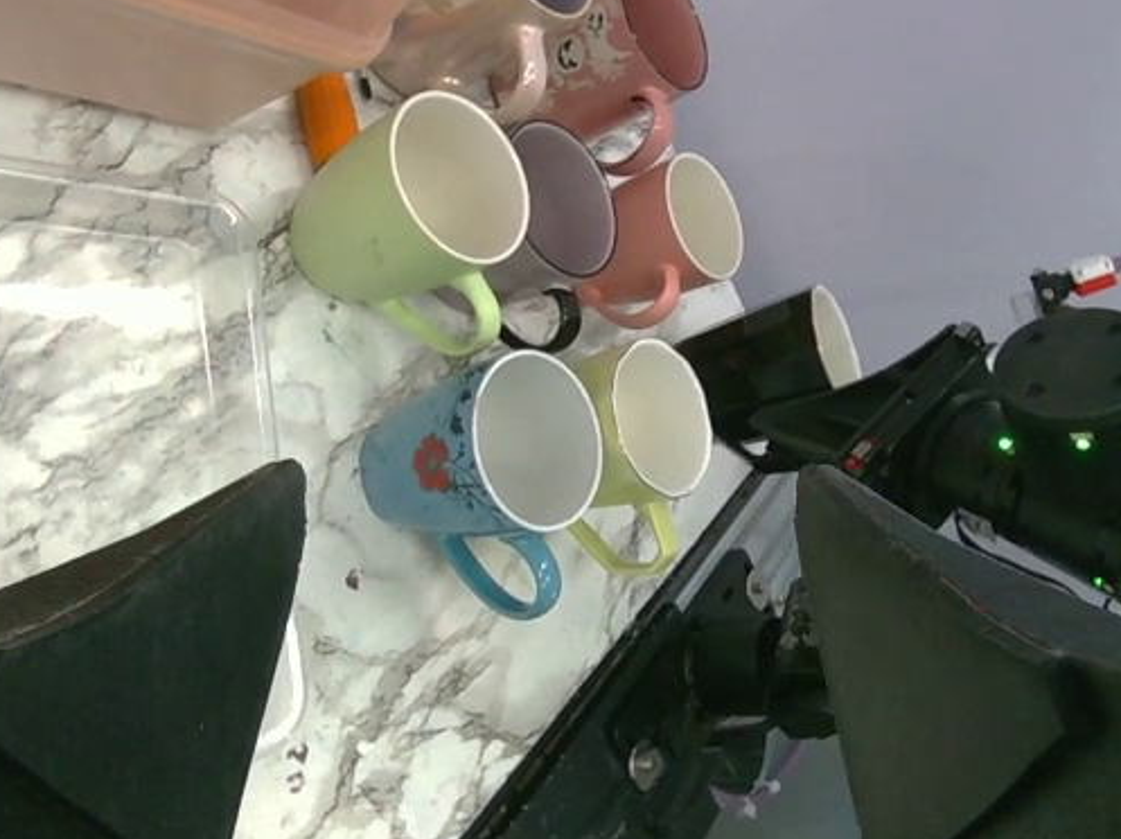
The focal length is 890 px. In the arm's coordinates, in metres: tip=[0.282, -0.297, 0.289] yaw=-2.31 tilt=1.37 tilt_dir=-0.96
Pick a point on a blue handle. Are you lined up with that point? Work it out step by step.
Blue handle: pixel (528, 546)
Spot straight below the gripper: (19, 623)
Offset right in the picture: about 0.173 m
Offset up in the picture: about 0.043 m
Picture right, in the arm's axes = (cos(yaw), sin(yaw)) = (cos(-2.31), sin(-2.31)) = (-0.674, -0.739)
Picture up, in the arm's axes = (-sin(yaw), cos(yaw)) = (0.739, -0.674)
Move = offset right * picture right + offset up * picture up = 0.173 * (-0.674, -0.739) + 0.043 * (0.739, -0.674) = (-0.085, -0.157) m
Target = tip + move = (0.282, -0.297) + (-0.085, -0.157) = (0.197, -0.454) m
Distance to move = sqrt((-0.085)^2 + (-0.157)^2) = 0.179 m
Lined up (within 0.02 m)? 0.179 >= 0.02, so no
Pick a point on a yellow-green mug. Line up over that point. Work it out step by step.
Yellow-green mug: pixel (643, 389)
Spot straight below the gripper: (19, 623)
Offset right in the picture: about 0.242 m
Offset up in the picture: about 0.137 m
Picture right, in the arm's axes = (cos(yaw), sin(yaw)) = (cos(-2.31), sin(-2.31)) = (-0.674, -0.739)
Picture up, in the arm's axes = (-sin(yaw), cos(yaw)) = (0.739, -0.674)
Move = offset right * picture right + offset up * picture up = 0.242 * (-0.674, -0.739) + 0.137 * (0.739, -0.674) = (-0.062, -0.271) m
Target = tip + move = (0.282, -0.297) + (-0.062, -0.271) = (0.220, -0.568) m
Distance to move = sqrt((-0.062)^2 + (-0.271)^2) = 0.278 m
Already lined up (within 0.02 m)? 0.278 >= 0.02, so no
